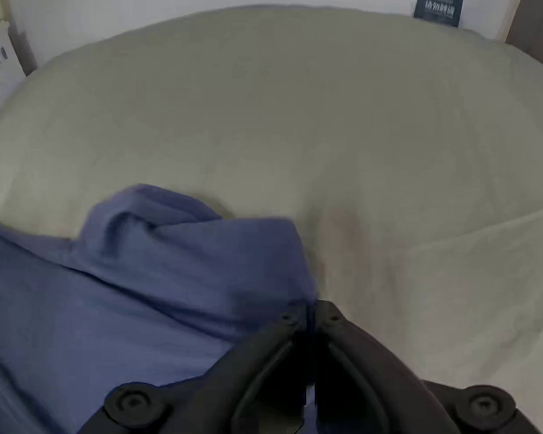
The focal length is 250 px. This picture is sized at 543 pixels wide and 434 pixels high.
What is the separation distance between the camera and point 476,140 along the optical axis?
8.96 inches

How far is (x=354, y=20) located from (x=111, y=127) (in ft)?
2.108

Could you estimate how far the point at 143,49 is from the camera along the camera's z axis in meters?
0.483

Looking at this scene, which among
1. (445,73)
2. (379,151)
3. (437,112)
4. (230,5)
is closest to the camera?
(379,151)

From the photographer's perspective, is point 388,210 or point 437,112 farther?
point 437,112

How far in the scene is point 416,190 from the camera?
7.97 inches

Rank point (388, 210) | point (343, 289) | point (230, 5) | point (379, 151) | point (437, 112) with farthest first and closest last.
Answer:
point (230, 5) → point (437, 112) → point (379, 151) → point (388, 210) → point (343, 289)

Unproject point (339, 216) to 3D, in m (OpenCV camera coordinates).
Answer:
(0.055, 0.000, 0.199)

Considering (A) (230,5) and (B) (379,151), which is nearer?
(B) (379,151)

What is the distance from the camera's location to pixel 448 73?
32.1 cm

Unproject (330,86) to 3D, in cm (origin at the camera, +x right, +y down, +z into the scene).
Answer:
(7.5, -17.6, 29.9)

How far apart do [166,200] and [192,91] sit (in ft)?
0.673

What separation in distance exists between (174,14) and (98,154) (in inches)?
30.29

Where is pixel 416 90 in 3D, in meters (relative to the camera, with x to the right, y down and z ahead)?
(0.206, -0.185, 0.288)

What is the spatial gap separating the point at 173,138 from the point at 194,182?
0.257ft

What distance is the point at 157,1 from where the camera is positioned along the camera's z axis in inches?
24.55

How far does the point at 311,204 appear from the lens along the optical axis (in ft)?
0.679

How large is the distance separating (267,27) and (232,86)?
1.009 ft

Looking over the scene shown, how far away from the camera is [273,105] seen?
282 millimetres

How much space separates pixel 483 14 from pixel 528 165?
2.643 ft

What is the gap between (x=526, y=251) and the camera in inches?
6.02

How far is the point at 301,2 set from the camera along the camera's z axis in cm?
61.0
